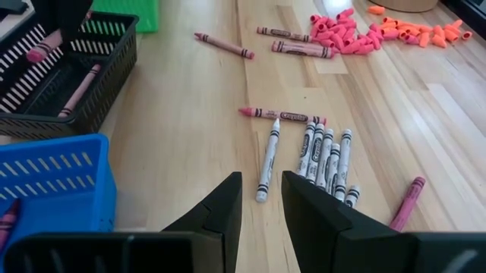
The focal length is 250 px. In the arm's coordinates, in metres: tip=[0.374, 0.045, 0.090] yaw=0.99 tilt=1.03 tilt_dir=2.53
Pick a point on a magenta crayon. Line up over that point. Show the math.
Magenta crayon: at (405, 208)
Where the gripper would land: (248, 243)
Error right in the image ≈ 0.133 m
Error up in the image ≈ 0.027 m
Image right, in the arm's axes = (cos(yaw), sin(yaw)) = (cos(0.99), sin(0.99)) = (0.549, 0.836)
Image up, in the arm's axes = (-sin(yaw), cos(yaw)) = (-0.836, 0.549)
Move = error right · image right + error up · image up = 0.133 · (0.549, 0.836) + 0.027 · (-0.836, 0.549) = (0.050, 0.126) m
Goal = tip + move = (0.374, 0.045) + (0.050, 0.126) = (0.424, 0.171) m
Distance to move = √(0.050² + 0.126²) = 0.136 m
Lined up before moving (within 0.02 m)? 0.136 ≥ 0.02, so no
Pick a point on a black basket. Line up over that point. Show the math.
Black basket: at (39, 84)
Where the gripper would land: (248, 243)
Error right in the image ≈ -0.223 m
Error up in the image ≈ 0.156 m
Image right, in the arm's axes = (cos(yaw), sin(yaw)) = (cos(0.99), sin(0.99)) = (0.549, 0.836)
Image up, in the arm's axes = (-sin(yaw), cos(yaw)) = (-0.836, 0.549)
Move = error right · image right + error up · image up = -0.223 · (0.549, 0.836) + 0.156 · (-0.836, 0.549) = (-0.253, -0.101) m
Goal = tip + move = (0.374, 0.045) + (-0.253, -0.101) = (0.121, -0.056) m
Distance to move = √((-0.253)² + (-0.101)²) = 0.272 m
Lined up before moving (within 0.02 m)? 0.272 ≥ 0.02, so no
